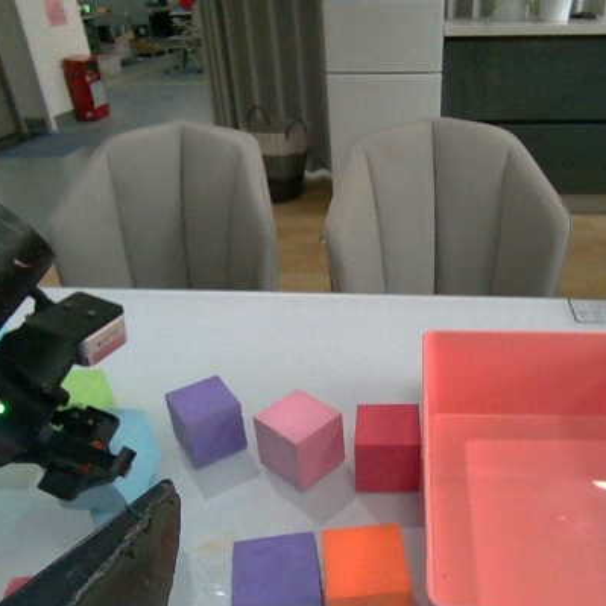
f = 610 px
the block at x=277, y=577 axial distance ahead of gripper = 8.6 in
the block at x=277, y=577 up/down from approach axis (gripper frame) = 10.6 in down
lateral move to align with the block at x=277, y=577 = 3.2 in left
